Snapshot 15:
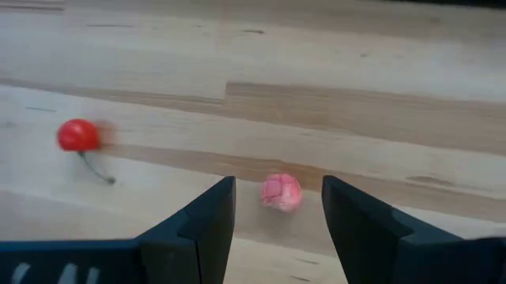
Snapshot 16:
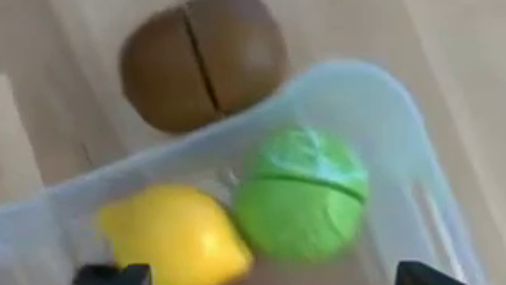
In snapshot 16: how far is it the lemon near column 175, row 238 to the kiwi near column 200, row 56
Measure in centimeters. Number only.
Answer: 6.8
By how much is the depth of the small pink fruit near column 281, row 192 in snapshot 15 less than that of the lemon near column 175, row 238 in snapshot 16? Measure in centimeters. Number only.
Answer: 4.7
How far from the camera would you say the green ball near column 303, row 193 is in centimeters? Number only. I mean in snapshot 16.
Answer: 21.1
